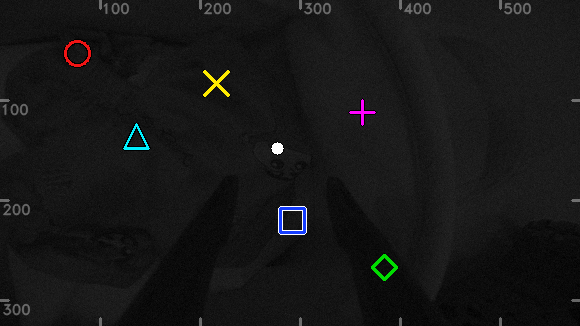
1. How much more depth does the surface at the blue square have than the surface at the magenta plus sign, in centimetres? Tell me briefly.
Something like 9.4 cm.
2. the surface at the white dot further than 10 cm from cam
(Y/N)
Y
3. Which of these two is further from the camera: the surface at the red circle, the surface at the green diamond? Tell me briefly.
Looks like the surface at the red circle.
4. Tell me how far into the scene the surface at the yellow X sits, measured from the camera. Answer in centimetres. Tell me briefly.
The depth is 14.9 cm.
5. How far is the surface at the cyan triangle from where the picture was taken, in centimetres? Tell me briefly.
Somewhere near 13.6 cm.
